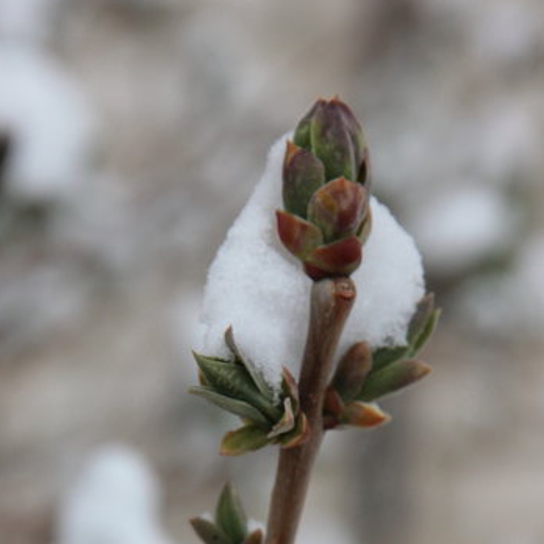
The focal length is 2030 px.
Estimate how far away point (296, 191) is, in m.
0.174
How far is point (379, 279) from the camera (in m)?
0.192
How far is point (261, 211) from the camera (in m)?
0.190
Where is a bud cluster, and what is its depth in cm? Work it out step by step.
Location: (325, 191)
Edges: (324, 279), (332, 97)
Apparent span = √((332 - 324)² + (279 - 97)²) = 182 px
True span ≈ 1.5 cm
Depth = focal length · true span / apparent span = 2030 · 1.5 / 182 = 16.7 cm
